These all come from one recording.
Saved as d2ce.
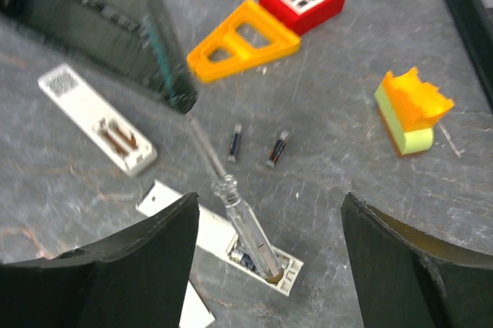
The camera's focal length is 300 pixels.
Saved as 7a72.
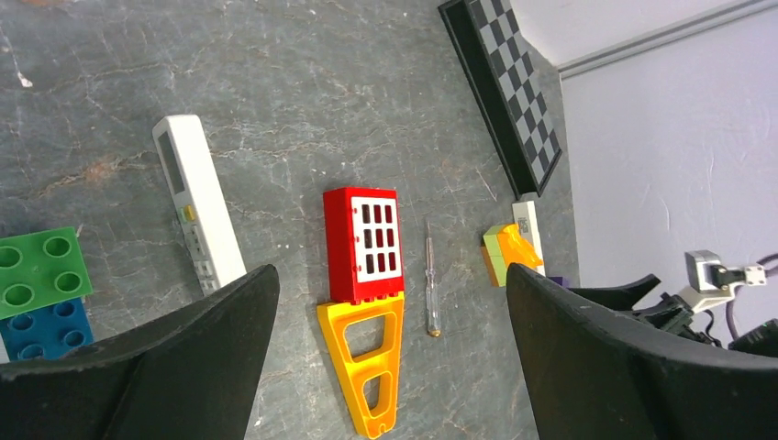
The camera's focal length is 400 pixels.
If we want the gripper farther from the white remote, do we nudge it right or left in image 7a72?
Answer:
right
